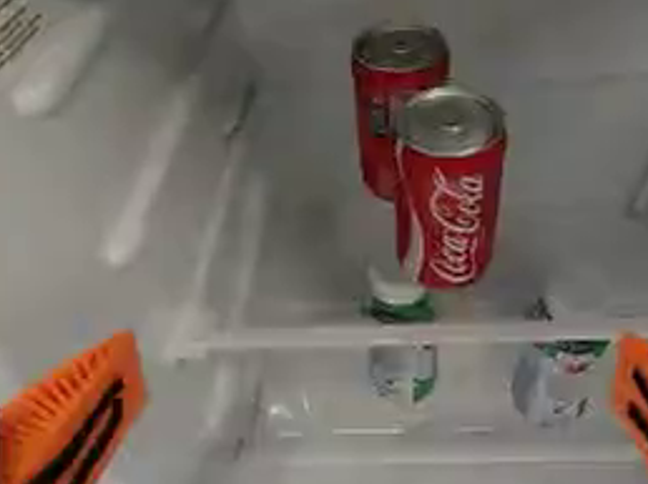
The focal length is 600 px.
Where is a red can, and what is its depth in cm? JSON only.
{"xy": [450, 129], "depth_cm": 29.0}
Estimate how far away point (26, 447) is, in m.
0.127
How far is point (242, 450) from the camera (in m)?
0.465
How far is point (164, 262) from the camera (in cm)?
32.8
